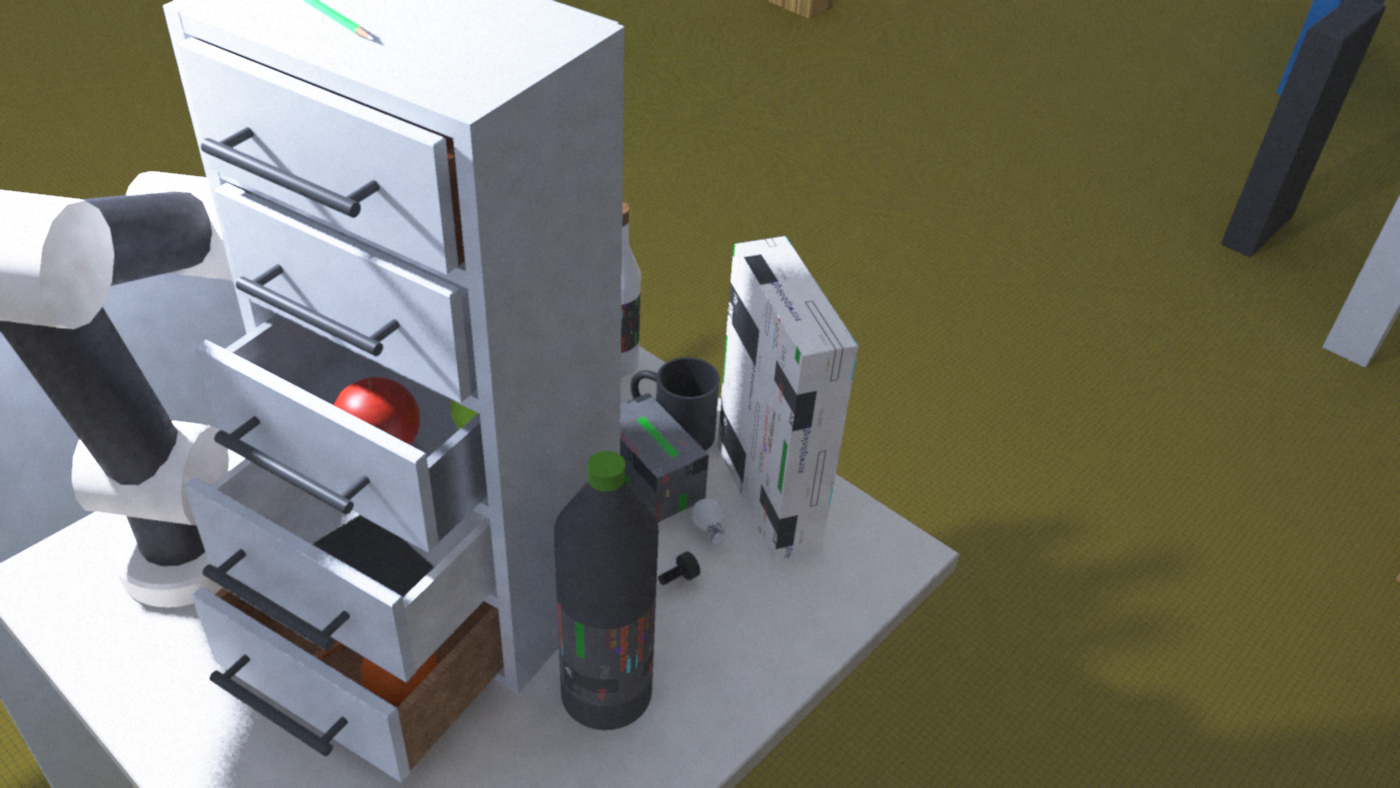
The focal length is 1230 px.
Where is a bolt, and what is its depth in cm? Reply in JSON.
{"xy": [682, 569], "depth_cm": 127.7}
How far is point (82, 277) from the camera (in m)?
0.93
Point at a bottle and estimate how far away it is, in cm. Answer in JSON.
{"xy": [606, 598], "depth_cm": 102.0}
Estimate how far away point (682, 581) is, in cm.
128.8
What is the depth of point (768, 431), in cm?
125.2
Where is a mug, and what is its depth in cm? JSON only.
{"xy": [686, 384], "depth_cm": 144.4}
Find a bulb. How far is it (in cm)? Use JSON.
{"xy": [709, 519], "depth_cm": 131.9}
